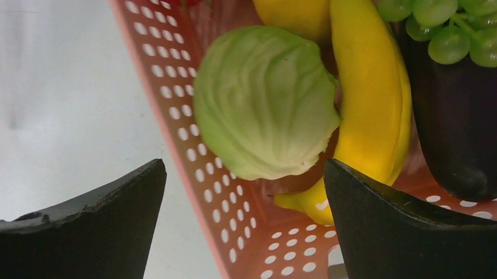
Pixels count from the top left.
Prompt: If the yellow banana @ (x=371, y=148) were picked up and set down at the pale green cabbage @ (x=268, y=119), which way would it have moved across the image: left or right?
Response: left

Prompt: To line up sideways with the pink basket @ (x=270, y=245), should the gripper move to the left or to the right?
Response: right

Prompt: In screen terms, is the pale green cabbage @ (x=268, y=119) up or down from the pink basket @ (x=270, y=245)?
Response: up

